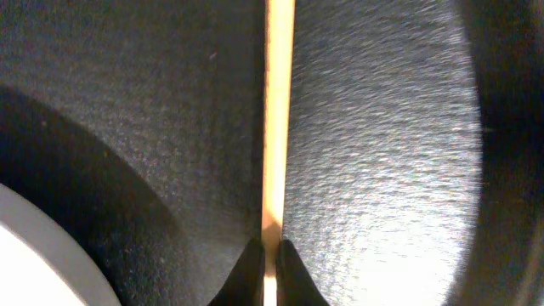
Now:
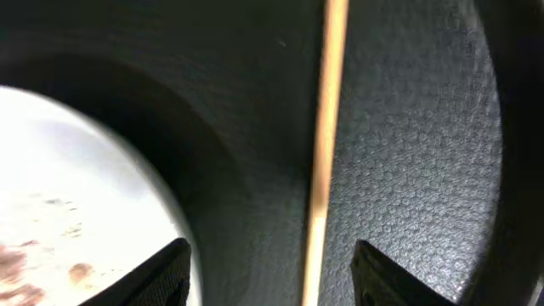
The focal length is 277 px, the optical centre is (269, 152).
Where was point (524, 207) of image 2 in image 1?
[501, 246]
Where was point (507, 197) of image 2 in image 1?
[483, 235]
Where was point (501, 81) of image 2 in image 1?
[483, 105]
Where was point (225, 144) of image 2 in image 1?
[149, 186]
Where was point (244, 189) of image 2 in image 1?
[179, 239]
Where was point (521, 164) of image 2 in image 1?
[500, 200]
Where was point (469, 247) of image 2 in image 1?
[441, 287]
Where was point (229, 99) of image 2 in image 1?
[148, 130]
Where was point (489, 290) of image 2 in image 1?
out of view
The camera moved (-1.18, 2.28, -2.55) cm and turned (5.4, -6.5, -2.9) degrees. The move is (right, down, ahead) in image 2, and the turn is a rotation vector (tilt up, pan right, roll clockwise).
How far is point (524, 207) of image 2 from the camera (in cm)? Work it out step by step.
In image 1: (501, 246)
Lens distortion: small
Without the rotation = (501, 246) rotated by (-5.4, 6.5, 2.9) degrees = (566, 304)
Disparity in y = 304 − 207 = 97 px
Pixels from centre = 304 − 152 = 152 px
Depth = (focal length × move down − pixels from centre × move ahead) / disparity = (277 × 2.28 − 152 × (-2.55)) / 97 = (631.56 − (-387.6)) / 97 = 1019.16 / 97 = 10.5 cm
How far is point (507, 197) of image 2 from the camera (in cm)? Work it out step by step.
In image 1: (483, 235)
Lens distortion: small
Without the rotation = (483, 235) rotated by (-5.4, 6.5, 2.9) degrees = (542, 288)
Disparity in y = 288 − 197 = 91 px
Pixels from centre = 288 − 152 = 136 px
Depth = (focal length × move down − pixels from centre × move ahead) / disparity = (277 × 2.28 − 136 × (-2.55)) / 91 = (631.56 − (-346.8)) / 91 = 978.36 / 91 = 10.8 cm
